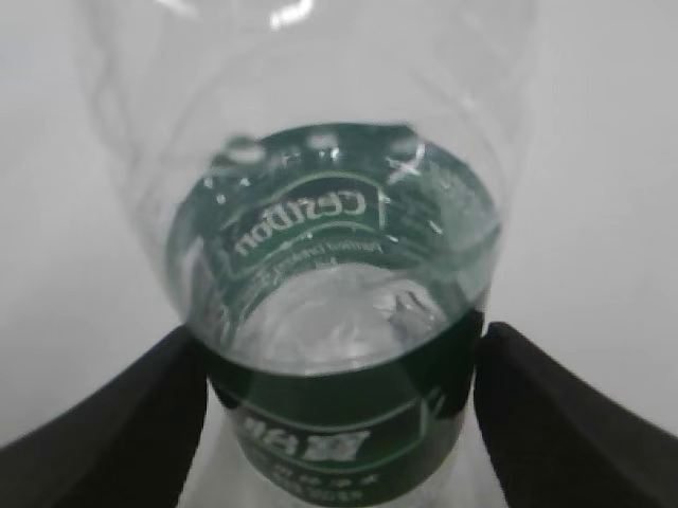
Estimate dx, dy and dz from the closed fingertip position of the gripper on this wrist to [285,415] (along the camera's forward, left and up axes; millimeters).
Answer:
(-37, 8, -4)

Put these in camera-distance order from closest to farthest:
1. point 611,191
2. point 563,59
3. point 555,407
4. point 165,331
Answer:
point 555,407, point 165,331, point 611,191, point 563,59

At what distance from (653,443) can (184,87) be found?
0.28 metres

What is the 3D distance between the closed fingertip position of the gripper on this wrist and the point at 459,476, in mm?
53

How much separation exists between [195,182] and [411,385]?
175 mm

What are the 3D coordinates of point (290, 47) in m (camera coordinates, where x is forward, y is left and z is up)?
(0.322, 0.031, 0.116)

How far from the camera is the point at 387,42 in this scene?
0.32 m

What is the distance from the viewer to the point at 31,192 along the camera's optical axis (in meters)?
0.23

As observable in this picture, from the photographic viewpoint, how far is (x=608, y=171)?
8.63 inches

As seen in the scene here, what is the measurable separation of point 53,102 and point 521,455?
29.4cm

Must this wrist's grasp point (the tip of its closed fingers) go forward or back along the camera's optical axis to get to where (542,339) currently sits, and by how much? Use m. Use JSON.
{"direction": "forward", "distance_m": 0.044}

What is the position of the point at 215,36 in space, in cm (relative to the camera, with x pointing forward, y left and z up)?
(33.6, 8.1, 12.7)

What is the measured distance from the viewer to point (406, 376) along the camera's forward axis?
80mm

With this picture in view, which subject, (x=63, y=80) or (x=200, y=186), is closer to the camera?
(x=200, y=186)

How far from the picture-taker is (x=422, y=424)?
0.09 m

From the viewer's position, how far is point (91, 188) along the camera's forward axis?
0.23m

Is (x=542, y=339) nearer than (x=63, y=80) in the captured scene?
Yes

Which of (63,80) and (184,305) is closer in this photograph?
(184,305)

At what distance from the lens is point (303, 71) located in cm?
30.0

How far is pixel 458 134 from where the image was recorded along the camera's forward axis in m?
0.25

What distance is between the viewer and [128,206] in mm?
222

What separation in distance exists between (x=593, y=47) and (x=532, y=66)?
0.138 ft

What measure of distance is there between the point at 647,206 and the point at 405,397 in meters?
0.17

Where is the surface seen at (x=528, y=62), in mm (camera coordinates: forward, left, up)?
(287, -102, 94)

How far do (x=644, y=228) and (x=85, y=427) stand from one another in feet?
0.64

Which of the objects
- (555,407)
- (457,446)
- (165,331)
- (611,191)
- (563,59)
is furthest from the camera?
(563,59)

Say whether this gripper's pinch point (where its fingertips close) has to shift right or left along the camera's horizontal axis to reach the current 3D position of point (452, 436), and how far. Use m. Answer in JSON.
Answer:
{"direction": "right", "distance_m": 0.025}
